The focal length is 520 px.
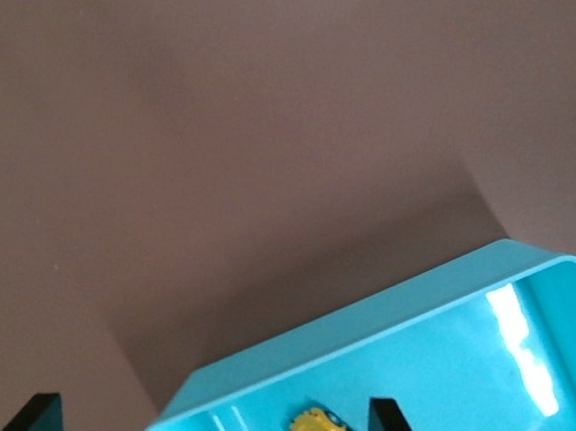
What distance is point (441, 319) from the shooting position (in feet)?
1.455

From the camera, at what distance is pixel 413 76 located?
0.410 meters

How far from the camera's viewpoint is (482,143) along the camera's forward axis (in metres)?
0.417

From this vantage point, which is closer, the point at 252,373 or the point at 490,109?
the point at 252,373

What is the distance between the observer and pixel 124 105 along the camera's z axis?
1.379ft

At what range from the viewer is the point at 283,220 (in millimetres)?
432

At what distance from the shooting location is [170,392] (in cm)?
46.4

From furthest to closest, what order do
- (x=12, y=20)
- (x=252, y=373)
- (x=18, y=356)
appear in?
(x=18, y=356), (x=12, y=20), (x=252, y=373)

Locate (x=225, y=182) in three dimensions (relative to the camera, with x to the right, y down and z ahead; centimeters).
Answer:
(-5.1, -2.7, 42.8)

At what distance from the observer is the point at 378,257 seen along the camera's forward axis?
43.5 centimetres

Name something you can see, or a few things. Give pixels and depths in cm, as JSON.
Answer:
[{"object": "bin", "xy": [386, 314], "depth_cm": 36.8}]

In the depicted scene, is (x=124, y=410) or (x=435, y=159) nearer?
(x=435, y=159)

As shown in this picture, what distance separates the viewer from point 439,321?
0.444 meters

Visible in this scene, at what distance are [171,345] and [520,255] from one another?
29.0 centimetres

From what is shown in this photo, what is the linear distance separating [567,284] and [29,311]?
437 mm

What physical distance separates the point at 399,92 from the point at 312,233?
131 mm

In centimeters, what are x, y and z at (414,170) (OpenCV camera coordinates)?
(10.0, -3.6, 42.2)

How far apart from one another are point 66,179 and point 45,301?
0.370ft
